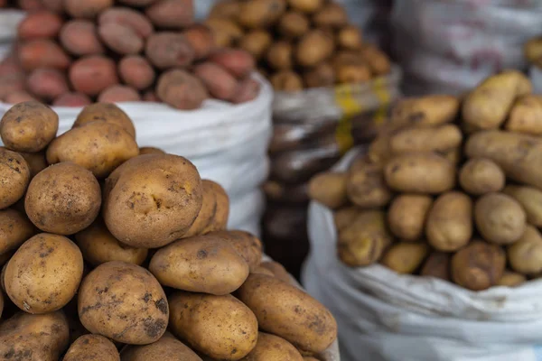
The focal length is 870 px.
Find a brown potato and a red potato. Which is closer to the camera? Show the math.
Brown potato: at (200, 265), depth ≈ 77.6 cm
Red potato: at (127, 20), depth ≈ 122.8 cm
Compare the depths: 77.6 < 122.8
Closer to the camera: brown potato
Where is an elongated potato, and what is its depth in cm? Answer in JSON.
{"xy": [420, 173], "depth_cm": 114.1}
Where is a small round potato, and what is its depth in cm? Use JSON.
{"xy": [123, 303], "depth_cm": 73.4}
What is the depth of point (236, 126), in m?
1.272
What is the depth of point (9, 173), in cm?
76.8
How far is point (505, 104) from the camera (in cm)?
121.6
